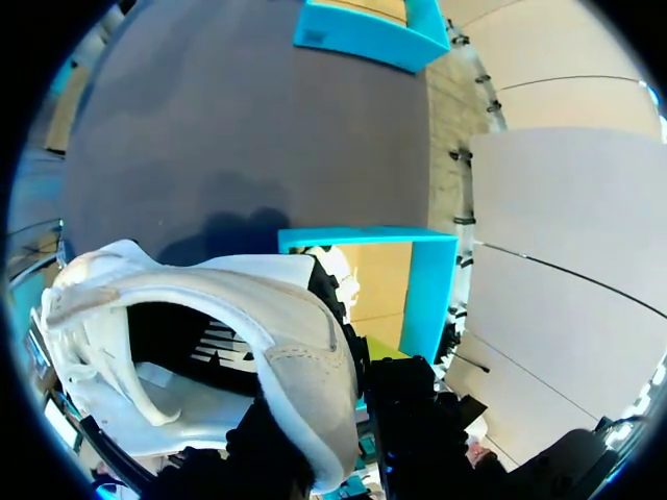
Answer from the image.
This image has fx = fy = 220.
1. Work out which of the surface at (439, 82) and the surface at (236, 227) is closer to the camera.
The surface at (236, 227).
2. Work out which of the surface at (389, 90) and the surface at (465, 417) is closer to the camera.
The surface at (389, 90).
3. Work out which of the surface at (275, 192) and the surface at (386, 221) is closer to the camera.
The surface at (275, 192).
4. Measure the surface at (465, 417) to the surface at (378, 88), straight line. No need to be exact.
Roughly 171 cm.
